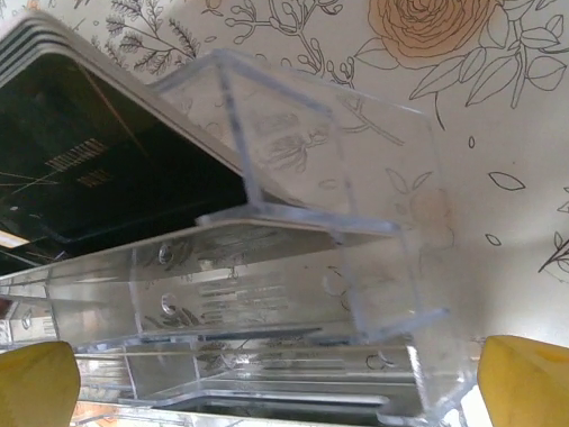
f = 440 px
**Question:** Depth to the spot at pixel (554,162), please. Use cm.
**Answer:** 12.0 cm.

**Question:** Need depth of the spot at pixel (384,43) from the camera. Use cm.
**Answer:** 14.2 cm.

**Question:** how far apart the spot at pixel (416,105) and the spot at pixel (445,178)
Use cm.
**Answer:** 2.5 cm.

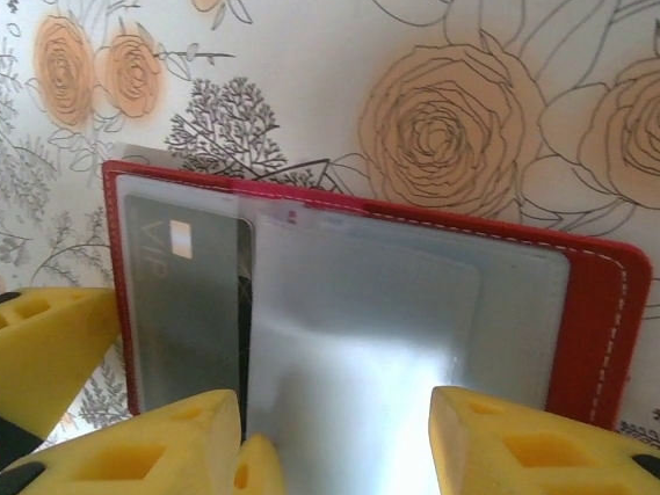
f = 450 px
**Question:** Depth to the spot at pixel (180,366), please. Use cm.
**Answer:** 15.3 cm.

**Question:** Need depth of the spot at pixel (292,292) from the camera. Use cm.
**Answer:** 11.4 cm.

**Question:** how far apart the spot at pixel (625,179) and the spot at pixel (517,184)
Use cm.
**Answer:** 1.9 cm.

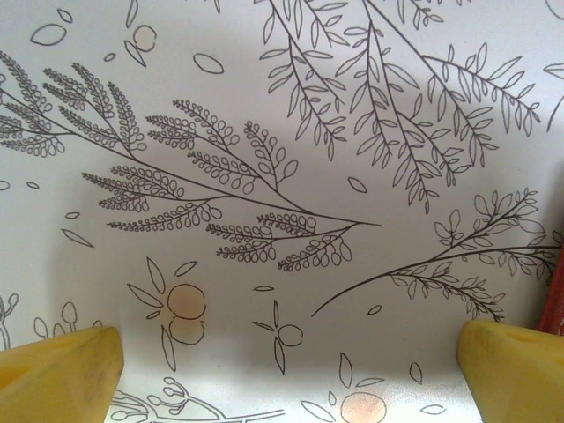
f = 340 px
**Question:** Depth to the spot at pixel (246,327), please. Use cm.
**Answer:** 9.3 cm.

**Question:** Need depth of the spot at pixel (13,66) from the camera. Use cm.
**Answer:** 8.5 cm.

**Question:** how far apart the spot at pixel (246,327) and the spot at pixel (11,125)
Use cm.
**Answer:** 8.0 cm.

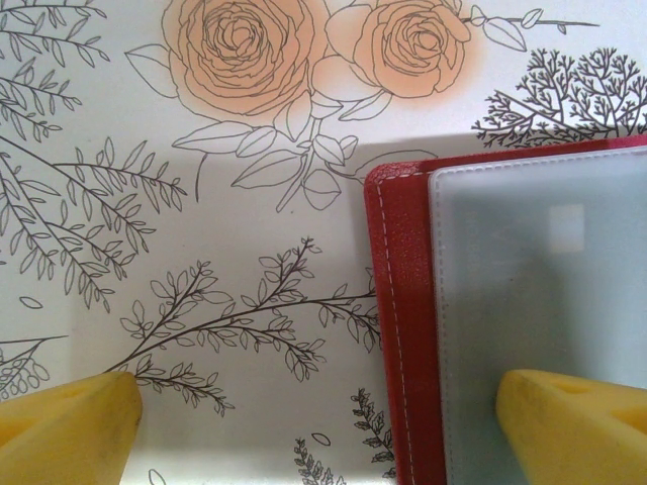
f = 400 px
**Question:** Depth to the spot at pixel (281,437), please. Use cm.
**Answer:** 9.9 cm.

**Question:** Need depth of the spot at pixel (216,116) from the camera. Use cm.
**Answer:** 9.6 cm.

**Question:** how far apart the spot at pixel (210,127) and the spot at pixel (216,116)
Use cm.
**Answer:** 0.3 cm.

